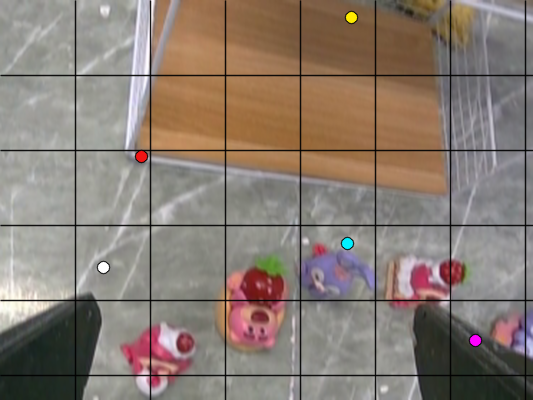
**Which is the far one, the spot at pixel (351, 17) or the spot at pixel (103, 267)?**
The spot at pixel (351, 17)

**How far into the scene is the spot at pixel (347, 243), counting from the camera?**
About 0.497 meters

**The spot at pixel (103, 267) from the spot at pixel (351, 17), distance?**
About 0.339 meters

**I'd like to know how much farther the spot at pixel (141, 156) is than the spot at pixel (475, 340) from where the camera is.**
About 0.343 meters

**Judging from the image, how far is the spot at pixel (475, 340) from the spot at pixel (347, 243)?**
About 0.390 meters

